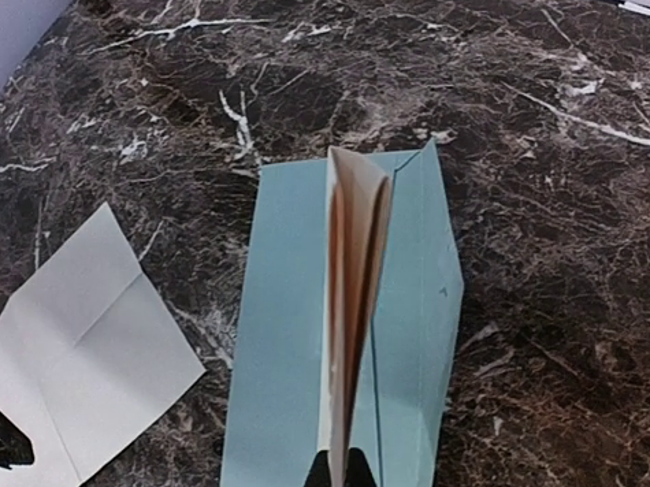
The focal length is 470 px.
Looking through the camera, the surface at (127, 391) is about 285mm away.
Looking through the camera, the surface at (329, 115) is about 326mm away.
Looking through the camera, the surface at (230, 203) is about 321mm away.
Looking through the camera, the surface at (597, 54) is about 276mm away.
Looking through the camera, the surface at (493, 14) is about 319mm away.
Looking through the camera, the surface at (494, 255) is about 247mm away.
